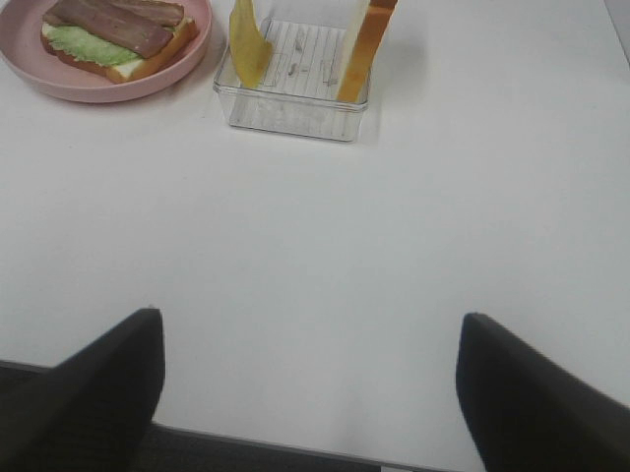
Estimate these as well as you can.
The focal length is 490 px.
Operator: Which edge of the image, right or left, should be trimmed inward to remove the bread @ <141, 68> while keeping the cheese @ <250, 49>?
Robot: Left
Operator: Which side should I shove the bread @ <141, 68> from, left or right, so it slides out of the frame across the more distant side edge?
Robot: Left
